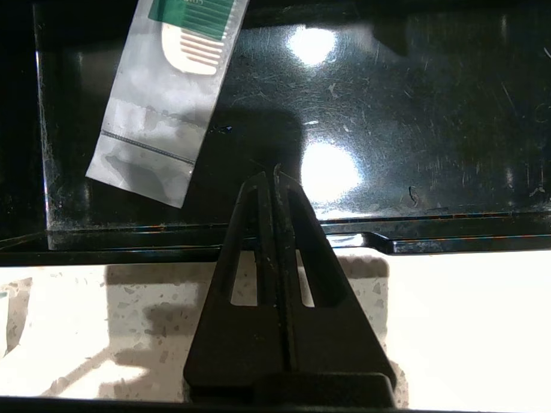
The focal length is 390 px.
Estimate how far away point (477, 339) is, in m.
0.152
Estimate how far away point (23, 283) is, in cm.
16.7
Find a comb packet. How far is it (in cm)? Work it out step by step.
Position in the image: (153, 111)
Edges: (117, 65), (217, 97)
Size in pixels = √((217 - 117)² + (97 - 65)²) = 105 px
Real size ≈ 4.1 cm
Depth = focal length × real size / size in pixels = 390 × 4.1 / 105 = 15.2 cm
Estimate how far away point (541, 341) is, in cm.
15.1
